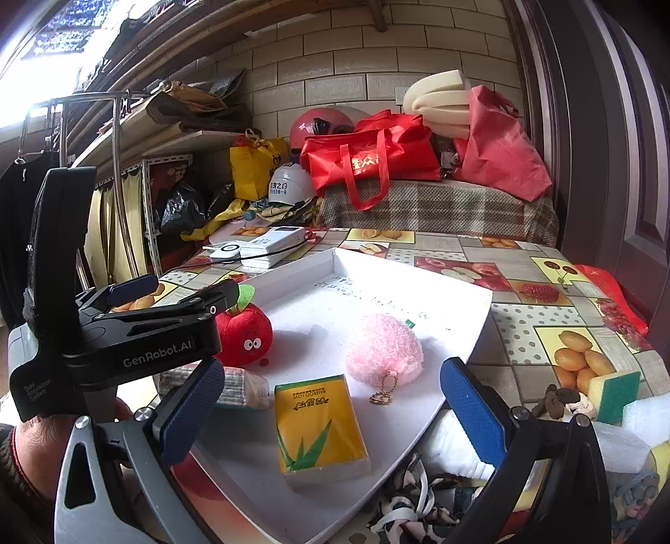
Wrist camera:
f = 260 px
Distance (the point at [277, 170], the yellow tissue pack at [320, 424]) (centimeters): 92.9
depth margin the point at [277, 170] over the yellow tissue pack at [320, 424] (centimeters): 75.2
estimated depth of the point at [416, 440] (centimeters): 11.6
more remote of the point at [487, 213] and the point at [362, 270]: point at [487, 213]
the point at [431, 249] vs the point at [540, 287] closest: point at [540, 287]
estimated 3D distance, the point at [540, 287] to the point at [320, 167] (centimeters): 65.1
